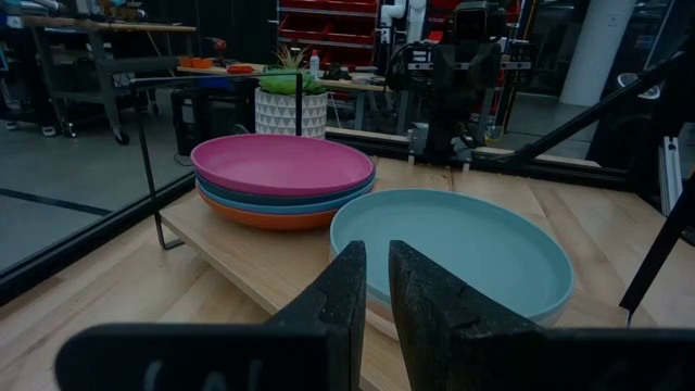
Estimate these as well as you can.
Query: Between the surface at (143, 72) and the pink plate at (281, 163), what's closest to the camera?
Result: The pink plate at (281, 163).
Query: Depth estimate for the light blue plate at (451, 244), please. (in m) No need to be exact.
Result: 0.34 m.
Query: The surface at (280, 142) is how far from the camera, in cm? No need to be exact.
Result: 48 cm.
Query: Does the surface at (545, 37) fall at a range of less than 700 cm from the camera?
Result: Yes.
